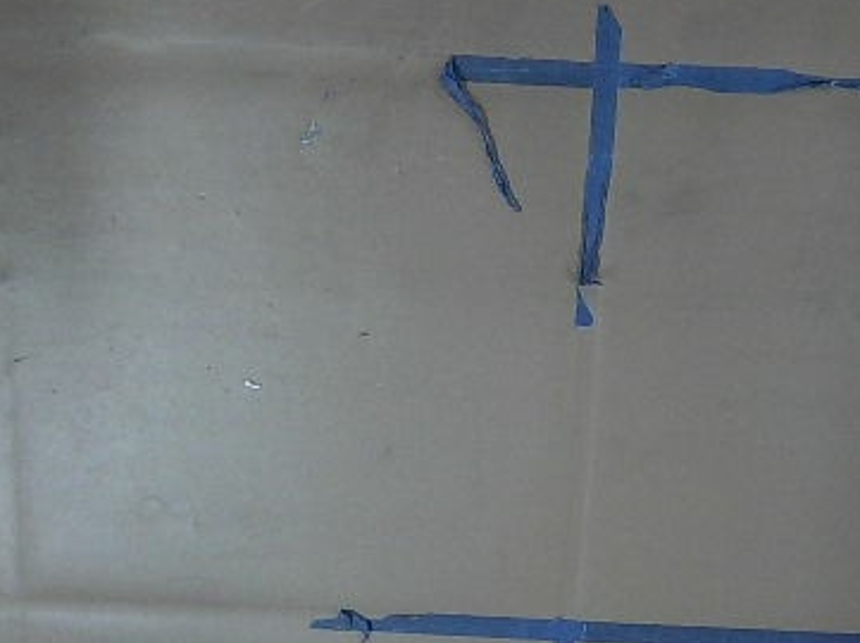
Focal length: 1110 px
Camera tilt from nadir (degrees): 10°
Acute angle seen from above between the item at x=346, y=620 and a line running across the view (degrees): 1°
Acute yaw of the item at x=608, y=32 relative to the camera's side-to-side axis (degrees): 87°
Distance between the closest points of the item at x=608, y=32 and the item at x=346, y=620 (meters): 0.149 m
